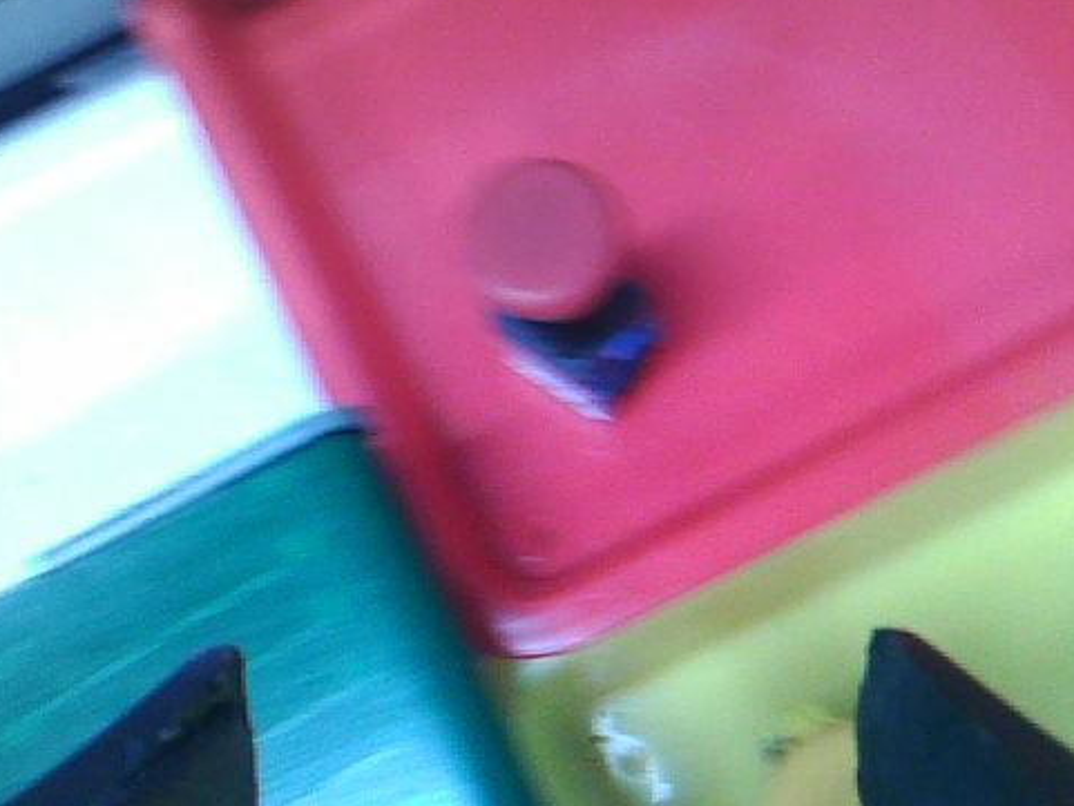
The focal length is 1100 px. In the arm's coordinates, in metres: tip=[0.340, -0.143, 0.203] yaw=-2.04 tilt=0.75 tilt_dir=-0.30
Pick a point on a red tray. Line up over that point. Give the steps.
Red tray: pixel (936, 164)
Where the gripper would land: (689, 800)
Gap right in the picture: about 0.083 m
Gap up in the picture: about 0.172 m
Picture right, in the arm's axes = (cos(yaw), sin(yaw)) = (cos(-2.04), sin(-2.04)) = (-0.452, -0.892)
Picture up, in the arm's axes = (-sin(yaw), cos(yaw)) = (0.892, -0.452)
Move = gap right * picture right + gap up * picture up = 0.083 * (-0.452, -0.892) + 0.172 * (0.892, -0.452) = (0.116, -0.152) m
New position = tip + move = (0.340, -0.143) + (0.116, -0.152) = (0.456, -0.295) m
Distance to move = sqrt(0.116^2 + (-0.152)^2) = 0.191 m
Lined up already (within 0.02 m)? 0.191 >= 0.02, so no
